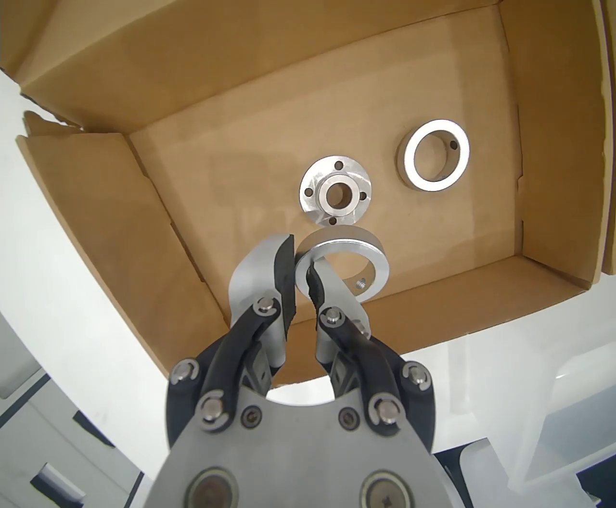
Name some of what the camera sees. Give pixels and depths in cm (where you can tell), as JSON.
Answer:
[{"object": "ring", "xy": [347, 245]}, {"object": "flanged hub", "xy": [316, 184], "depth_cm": 17.6}]

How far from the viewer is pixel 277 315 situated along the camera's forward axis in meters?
0.085

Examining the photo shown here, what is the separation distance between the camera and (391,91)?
162 millimetres

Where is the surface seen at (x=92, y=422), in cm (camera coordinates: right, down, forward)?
(-28.0, 22.3, 28.4)

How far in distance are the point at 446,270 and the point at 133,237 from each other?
0.846ft

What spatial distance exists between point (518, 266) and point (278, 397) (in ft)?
0.915

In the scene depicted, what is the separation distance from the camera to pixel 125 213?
15.4cm

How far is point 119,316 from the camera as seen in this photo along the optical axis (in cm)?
22.4

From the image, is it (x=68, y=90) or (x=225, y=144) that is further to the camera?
(x=225, y=144)

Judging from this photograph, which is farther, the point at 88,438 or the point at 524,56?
the point at 88,438

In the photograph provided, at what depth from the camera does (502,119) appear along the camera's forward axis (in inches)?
6.54

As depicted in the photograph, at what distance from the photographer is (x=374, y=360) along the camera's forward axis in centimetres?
7.3

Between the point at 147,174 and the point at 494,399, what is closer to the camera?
the point at 147,174

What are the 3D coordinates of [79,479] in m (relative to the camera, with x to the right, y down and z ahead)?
(-0.395, 0.398, 0.351)

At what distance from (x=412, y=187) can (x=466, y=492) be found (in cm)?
52.6

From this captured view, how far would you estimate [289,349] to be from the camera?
0.204 metres

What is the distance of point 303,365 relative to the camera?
18.4 cm

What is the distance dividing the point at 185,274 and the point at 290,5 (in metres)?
0.189
